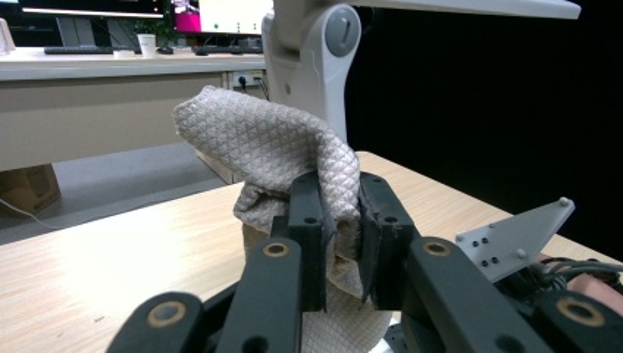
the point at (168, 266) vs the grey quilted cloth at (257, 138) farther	the point at (168, 266)
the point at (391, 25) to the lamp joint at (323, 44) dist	1469 millimeters
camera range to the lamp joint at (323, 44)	91 millimeters
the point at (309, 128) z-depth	92 millimeters
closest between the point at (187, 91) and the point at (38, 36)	the point at (187, 91)
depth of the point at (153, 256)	423 millimeters
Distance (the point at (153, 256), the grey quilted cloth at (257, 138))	397 millimeters
